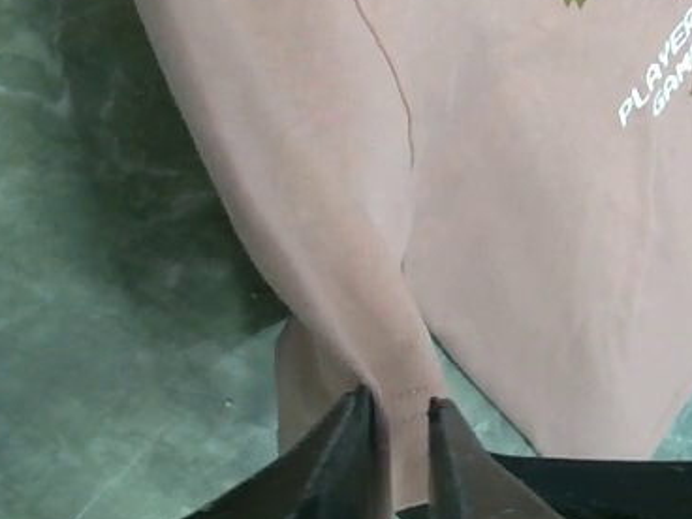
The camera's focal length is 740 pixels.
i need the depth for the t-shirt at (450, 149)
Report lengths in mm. 314
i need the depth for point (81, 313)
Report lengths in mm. 240
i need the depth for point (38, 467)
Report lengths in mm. 248
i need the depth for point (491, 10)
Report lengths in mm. 303
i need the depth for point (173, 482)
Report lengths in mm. 284
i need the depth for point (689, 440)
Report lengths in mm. 646
